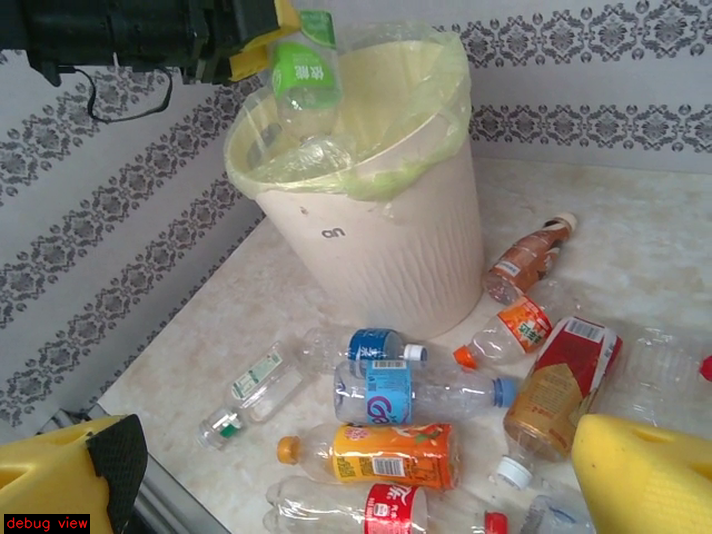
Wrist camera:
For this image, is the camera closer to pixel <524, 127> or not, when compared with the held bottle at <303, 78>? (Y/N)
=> N
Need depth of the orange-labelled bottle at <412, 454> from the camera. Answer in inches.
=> 16.9
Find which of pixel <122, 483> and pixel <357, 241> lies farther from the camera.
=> pixel <357, 241>
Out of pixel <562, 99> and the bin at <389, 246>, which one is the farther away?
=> pixel <562, 99>
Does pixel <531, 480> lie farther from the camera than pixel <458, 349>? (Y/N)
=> N
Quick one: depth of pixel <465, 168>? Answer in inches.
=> 17.2
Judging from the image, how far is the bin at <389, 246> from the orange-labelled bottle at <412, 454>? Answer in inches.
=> 8.2
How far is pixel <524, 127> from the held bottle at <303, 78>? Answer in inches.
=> 17.9
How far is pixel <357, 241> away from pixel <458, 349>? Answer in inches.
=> 7.8
